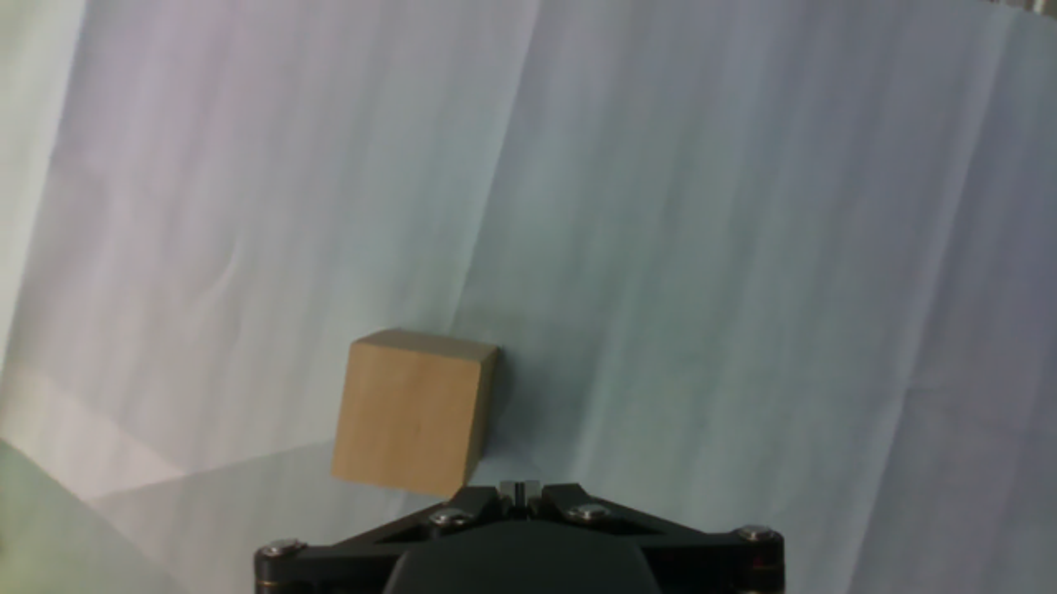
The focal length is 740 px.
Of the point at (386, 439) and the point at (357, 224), the point at (357, 224) is lower.
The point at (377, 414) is 5.8 cm above the work surface.
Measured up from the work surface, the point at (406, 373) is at 5.7 cm.
